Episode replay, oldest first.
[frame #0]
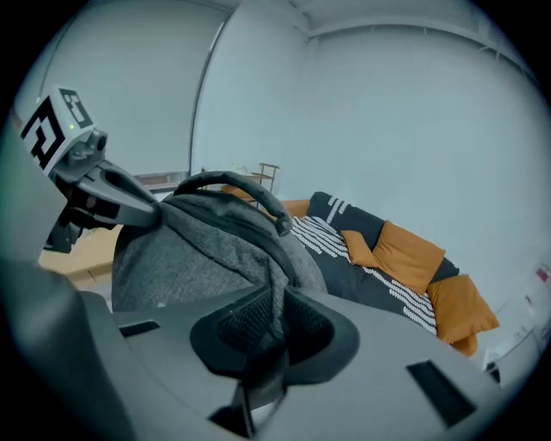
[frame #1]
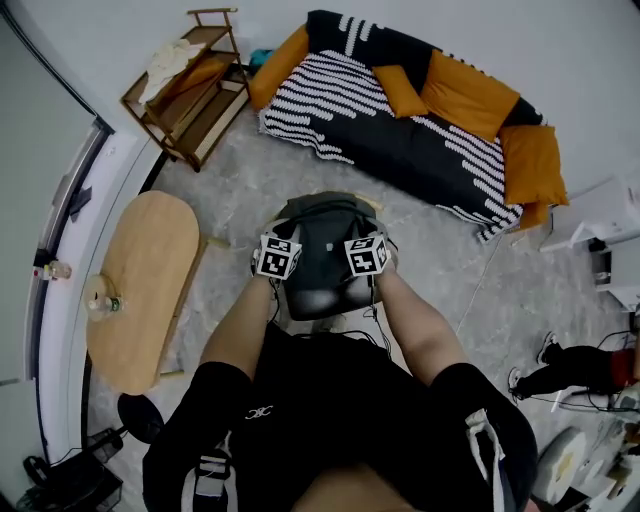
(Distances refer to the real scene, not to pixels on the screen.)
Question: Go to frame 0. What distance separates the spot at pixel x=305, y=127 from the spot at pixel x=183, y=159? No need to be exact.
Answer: Estimated: 160 cm.

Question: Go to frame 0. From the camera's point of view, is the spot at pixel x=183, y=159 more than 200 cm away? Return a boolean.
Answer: False

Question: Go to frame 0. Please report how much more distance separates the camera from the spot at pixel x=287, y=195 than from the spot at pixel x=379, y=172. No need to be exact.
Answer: 90 cm, approximately.

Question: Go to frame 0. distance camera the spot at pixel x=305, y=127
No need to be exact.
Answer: 154 cm from the camera.

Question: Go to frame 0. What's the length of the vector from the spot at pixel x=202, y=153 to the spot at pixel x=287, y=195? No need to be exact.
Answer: Roughly 126 cm in a straight line.

